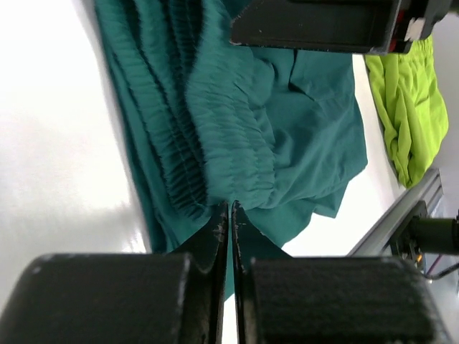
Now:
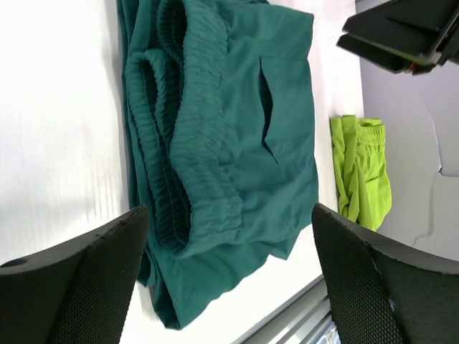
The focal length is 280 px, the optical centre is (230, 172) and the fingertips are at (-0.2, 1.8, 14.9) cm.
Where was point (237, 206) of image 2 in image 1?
[268, 160]
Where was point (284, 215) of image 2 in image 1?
[325, 164]
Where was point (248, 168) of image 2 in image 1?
[279, 114]
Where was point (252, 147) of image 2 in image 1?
[280, 89]
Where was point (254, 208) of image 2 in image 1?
[289, 163]
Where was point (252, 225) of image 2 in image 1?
[288, 182]
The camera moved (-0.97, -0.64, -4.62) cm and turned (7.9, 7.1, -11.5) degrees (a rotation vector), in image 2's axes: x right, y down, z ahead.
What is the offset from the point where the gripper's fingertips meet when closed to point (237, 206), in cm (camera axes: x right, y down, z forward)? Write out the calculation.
Same point in image 1: (268, 160)
Lens distortion: small
Without the rotation = (268, 160) rotated by (-7.9, -7.1, 11.5) degrees = (231, 203)
Shift in x = 231 - 237 = -6 px, too small to triangulate
Depth by eye ~ 21.6 cm
Right of the camera = (x - centre x) * depth / focal length = (237 - 230) * 21.6 / 280 = 0.5 cm
Down from the camera = (y - centre y) * depth / focal length = (206 - 172) * 21.6 / 280 = 2.6 cm
Offset = (right, down, depth) - fingertips = (0.5, 2.6, 21.6) - (-0.2, 1.8, 14.9) = (0.7, 0.8, 6.7) cm
If I closed now, would that point be between the fingertips? no
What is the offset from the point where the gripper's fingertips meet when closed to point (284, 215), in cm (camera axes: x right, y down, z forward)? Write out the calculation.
Same point in image 1: (325, 164)
Lens distortion: small
Without the rotation = (325, 164) rotated by (-7.9, -7.1, 11.5) degrees = (284, 217)
Shift in y = 217 - 215 = 2 px, too small to triangulate
Depth by eye ~ 28.9 cm
Right of the camera = (x - centre x) * depth / focal length = (284 - 230) * 28.9 / 280 = 5.6 cm
Down from the camera = (y - centre y) * depth / focal length = (215 - 172) * 28.9 / 280 = 4.4 cm
Offset = (right, down, depth) - fingertips = (5.6, 4.4, 28.9) - (-0.2, 1.8, 14.9) = (5.8, 2.6, 14.0) cm
If I closed now, would that point be between the fingertips? no
